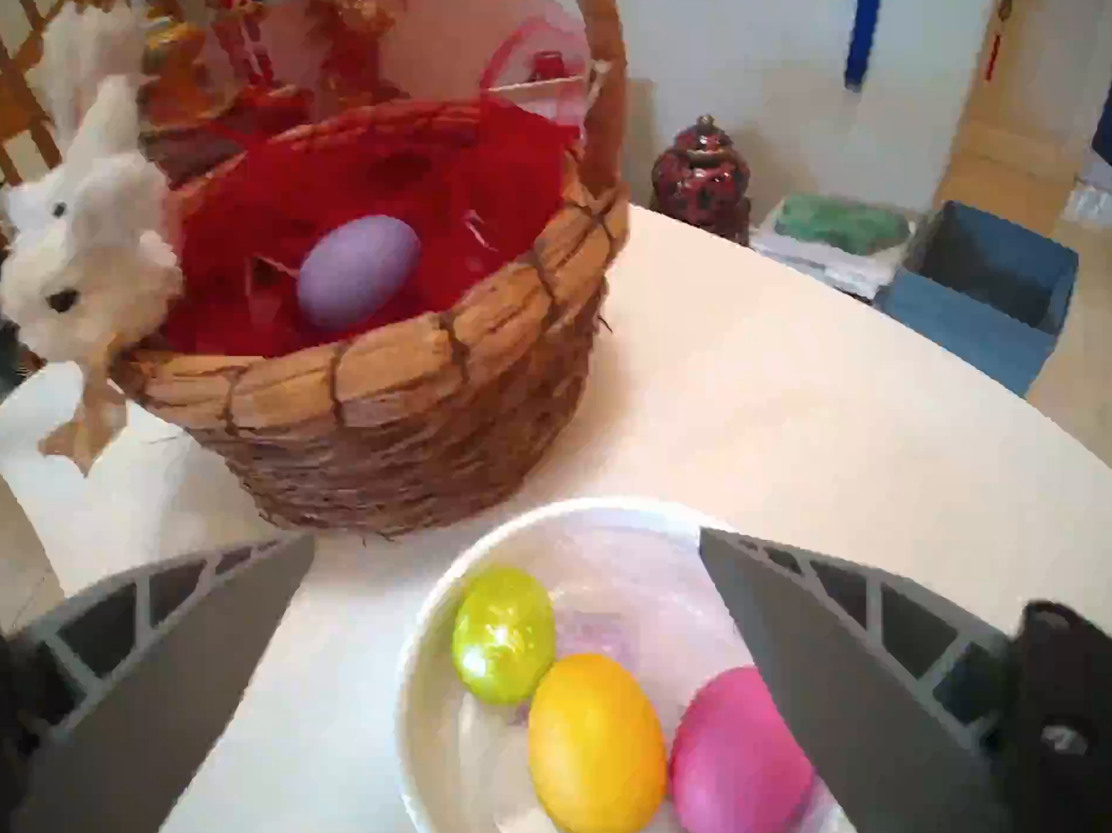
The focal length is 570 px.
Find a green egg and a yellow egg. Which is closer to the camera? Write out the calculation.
Green egg: pixel (502, 634), depth: about 17.9 cm
Yellow egg: pixel (595, 742), depth: about 15.1 cm
Comparison: 15.1 < 17.9
Answer: yellow egg
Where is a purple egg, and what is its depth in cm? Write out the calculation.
Location: (359, 269)
Opposite edges: (303, 310), (410, 226)
Size in pixels = sqrt((410 - 303)^2 + (310 - 226)^2) = 136 px
Real size: about 5.3 cm
Distance = focal length * real size / size in pixels = 570 * 5.3 / 136 = 22.2 cm
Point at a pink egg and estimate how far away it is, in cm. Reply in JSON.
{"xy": [731, 764], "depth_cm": 14.7}
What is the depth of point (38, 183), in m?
0.200
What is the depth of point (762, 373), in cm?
31.2
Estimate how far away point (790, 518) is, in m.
0.251
